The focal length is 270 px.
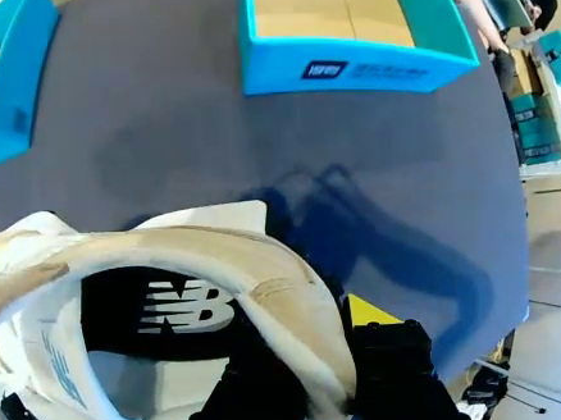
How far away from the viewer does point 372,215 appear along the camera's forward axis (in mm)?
414

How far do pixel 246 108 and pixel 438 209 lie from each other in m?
0.383

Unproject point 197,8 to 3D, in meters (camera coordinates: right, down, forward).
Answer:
(-0.167, -0.348, 0.365)

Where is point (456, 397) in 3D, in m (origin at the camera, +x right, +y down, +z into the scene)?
(1.250, 1.499, 1.369)

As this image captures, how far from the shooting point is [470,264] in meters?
0.456

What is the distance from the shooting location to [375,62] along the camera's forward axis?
1.018 feet

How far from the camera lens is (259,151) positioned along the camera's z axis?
0.384 metres

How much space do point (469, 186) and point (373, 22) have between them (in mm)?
398

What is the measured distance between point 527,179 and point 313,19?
200.1cm

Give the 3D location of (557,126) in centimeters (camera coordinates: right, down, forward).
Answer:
(170.5, -52.3, 94.4)

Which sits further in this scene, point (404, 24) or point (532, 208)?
point (532, 208)

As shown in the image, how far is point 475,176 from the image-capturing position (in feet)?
1.523

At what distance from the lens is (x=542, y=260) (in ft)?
3.901

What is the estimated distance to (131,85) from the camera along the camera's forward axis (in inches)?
13.68

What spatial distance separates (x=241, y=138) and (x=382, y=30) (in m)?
0.361

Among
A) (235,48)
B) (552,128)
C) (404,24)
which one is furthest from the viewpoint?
(552,128)

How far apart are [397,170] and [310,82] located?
0.685 feet

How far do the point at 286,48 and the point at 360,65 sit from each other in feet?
0.397

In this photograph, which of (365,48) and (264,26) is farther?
(264,26)

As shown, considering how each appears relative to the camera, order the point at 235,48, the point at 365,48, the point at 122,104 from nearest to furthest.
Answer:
the point at 365,48 → the point at 122,104 → the point at 235,48

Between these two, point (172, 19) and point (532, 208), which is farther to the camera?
point (532, 208)

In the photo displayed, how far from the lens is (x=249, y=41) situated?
0.255 metres

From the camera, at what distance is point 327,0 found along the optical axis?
402 millimetres
